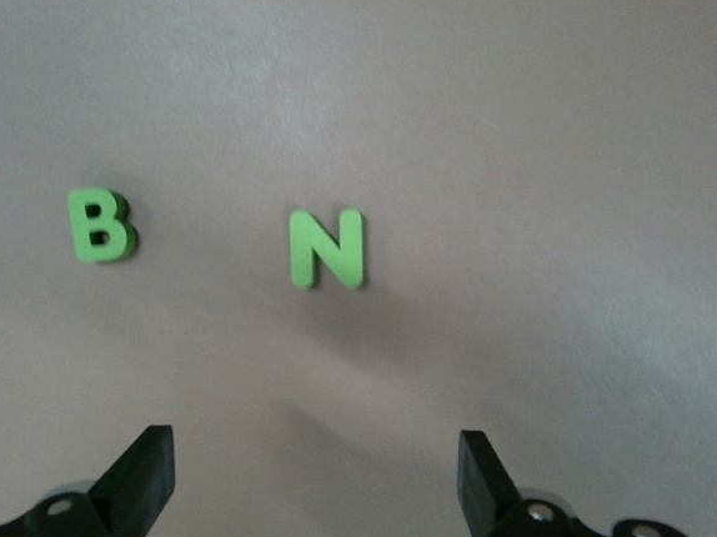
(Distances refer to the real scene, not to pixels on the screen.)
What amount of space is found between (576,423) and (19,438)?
0.843 feet

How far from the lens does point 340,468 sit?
216 millimetres

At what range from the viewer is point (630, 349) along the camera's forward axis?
0.198 meters

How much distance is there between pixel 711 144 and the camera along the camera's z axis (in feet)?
0.611

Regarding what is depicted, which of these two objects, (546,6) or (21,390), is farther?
(21,390)

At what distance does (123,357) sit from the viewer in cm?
21.8

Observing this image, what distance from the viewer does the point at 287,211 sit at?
204 millimetres

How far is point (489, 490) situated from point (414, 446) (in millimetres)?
97

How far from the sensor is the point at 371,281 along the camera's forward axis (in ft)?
0.672

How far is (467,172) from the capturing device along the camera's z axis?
196mm

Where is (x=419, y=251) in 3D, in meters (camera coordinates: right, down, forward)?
(0.025, -0.007, 0.201)

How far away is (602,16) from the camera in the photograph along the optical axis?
18.4 centimetres

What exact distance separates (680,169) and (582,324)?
0.230ft

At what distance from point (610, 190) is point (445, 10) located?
96 mm

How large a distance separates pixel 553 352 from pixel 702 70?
12.1 centimetres

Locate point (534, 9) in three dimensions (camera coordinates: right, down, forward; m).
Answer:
(0.067, -0.099, 0.186)

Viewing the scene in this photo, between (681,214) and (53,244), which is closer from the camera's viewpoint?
(681,214)

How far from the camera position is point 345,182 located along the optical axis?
20.1 centimetres

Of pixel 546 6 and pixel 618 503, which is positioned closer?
pixel 546 6

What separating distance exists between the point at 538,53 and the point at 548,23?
11 mm

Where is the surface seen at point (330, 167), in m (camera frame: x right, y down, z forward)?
(-0.012, -0.042, 0.200)
